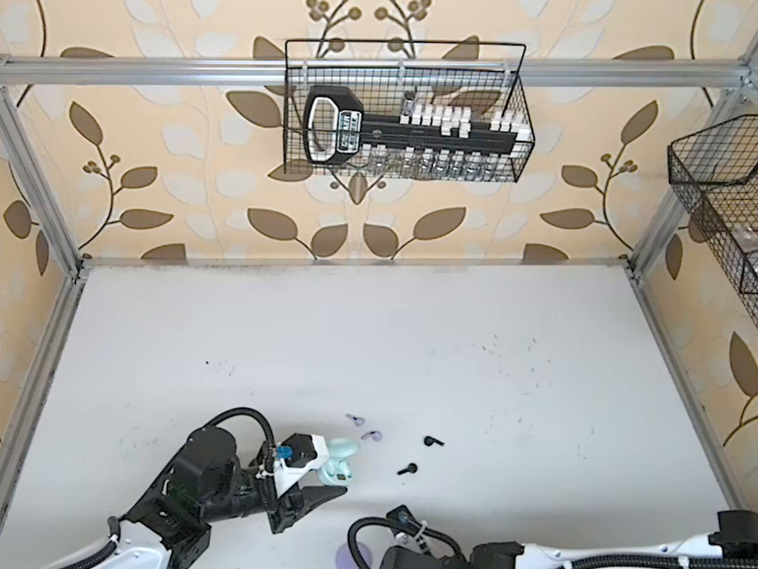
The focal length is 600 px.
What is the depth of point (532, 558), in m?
0.57
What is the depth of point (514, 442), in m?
0.97
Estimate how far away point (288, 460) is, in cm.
67.2
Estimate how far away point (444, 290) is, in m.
1.20
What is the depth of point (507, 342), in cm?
109.9
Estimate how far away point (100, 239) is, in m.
1.23
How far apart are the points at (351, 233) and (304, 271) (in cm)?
12.3
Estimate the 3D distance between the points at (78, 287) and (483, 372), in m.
0.82
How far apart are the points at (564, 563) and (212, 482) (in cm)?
36.3
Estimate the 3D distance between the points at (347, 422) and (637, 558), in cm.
54.2
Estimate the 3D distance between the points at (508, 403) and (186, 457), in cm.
61.2
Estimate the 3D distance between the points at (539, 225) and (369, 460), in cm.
58.6
